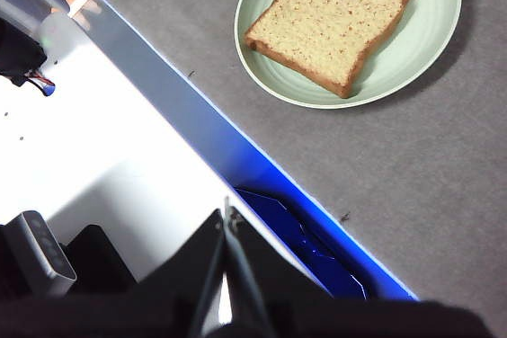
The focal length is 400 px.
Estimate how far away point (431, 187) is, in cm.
31.7
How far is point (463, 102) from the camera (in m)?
0.33
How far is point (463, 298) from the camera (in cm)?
28.9
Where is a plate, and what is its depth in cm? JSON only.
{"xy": [435, 15], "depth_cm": 35.3}
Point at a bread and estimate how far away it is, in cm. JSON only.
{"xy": [333, 11], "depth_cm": 37.1}
